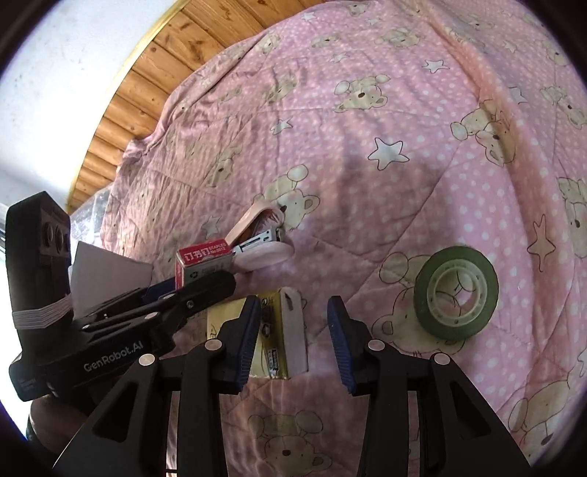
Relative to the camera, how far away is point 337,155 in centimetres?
16.5

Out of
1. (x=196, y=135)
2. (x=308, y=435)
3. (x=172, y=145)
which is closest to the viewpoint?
(x=308, y=435)

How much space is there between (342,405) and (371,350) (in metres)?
0.06

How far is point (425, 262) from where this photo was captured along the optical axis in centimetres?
10.2

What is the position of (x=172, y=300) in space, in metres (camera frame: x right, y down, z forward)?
(-0.066, 0.032, 0.111)

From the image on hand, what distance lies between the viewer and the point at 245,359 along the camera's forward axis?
77 millimetres

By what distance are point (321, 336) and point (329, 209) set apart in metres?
0.08

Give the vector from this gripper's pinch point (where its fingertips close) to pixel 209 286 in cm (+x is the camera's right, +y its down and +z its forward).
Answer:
(-5.2, -0.9, 0.4)

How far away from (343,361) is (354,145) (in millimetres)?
148

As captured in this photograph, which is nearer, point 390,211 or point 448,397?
point 448,397

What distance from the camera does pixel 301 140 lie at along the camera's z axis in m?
0.19

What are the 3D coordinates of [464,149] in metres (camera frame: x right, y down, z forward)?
(0.116, -0.062, 0.108)

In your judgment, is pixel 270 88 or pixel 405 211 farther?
pixel 270 88

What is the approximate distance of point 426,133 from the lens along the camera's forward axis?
127mm

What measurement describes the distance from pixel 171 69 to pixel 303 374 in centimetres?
59.7

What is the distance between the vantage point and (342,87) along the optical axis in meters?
0.19

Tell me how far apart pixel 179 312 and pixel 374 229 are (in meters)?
0.12

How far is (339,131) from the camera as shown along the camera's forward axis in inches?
6.74

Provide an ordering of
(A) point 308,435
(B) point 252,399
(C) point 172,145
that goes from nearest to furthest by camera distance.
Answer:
(A) point 308,435 < (B) point 252,399 < (C) point 172,145

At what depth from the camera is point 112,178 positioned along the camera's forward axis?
623mm

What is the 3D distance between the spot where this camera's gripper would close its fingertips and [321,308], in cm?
1.9

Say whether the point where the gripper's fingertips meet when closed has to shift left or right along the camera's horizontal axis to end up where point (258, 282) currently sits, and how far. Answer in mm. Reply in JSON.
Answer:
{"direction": "left", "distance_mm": 25}

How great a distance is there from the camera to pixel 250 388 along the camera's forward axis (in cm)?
14.2

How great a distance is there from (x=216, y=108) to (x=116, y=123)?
0.39m

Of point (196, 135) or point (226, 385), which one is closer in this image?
point (226, 385)

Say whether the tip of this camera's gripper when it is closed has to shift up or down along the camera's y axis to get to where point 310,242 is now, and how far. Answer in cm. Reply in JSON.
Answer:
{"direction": "up", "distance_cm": 3.7}

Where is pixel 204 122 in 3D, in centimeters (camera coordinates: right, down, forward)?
(-15.7, -22.0, 34.9)
